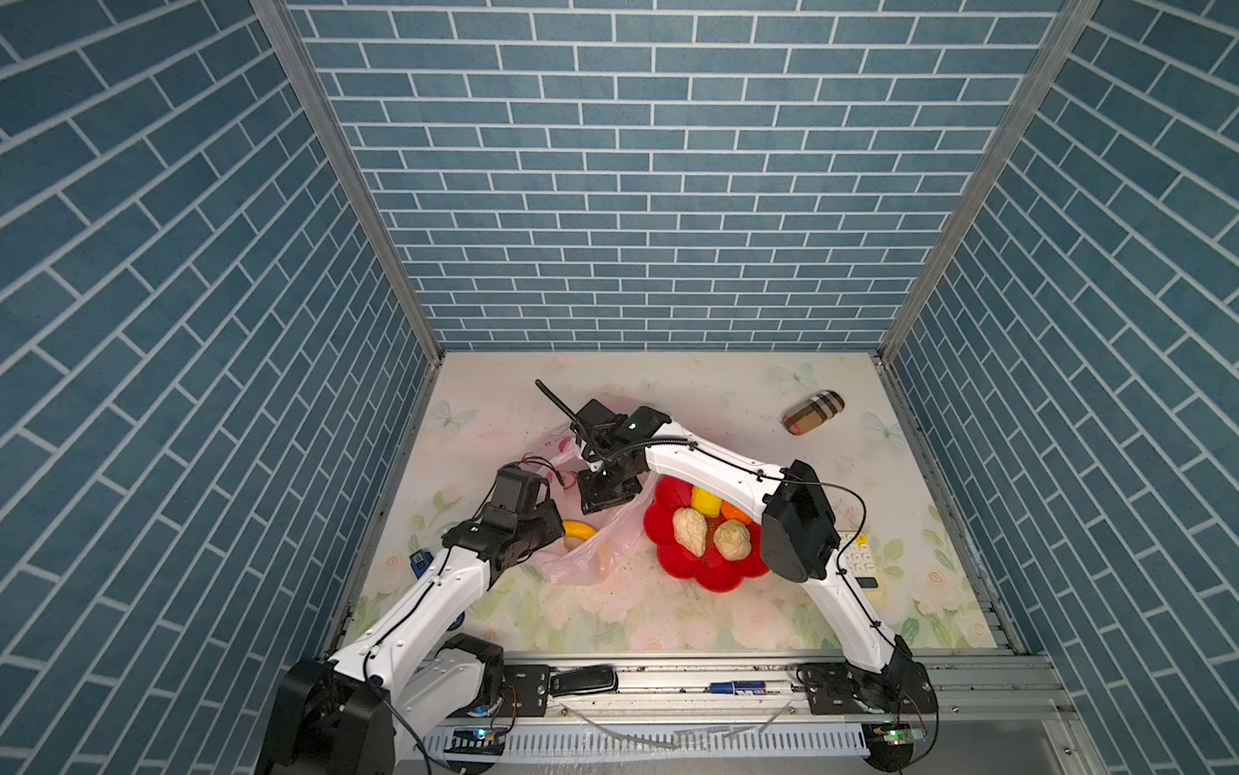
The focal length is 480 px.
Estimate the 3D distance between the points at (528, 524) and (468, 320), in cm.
66.3
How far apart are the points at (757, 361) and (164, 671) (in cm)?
116.9
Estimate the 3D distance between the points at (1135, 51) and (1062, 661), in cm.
89.6
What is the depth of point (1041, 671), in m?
0.796
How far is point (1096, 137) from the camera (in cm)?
69.7
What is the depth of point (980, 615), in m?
0.835
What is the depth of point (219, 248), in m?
0.629
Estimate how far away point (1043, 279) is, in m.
0.788
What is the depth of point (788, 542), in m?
0.537
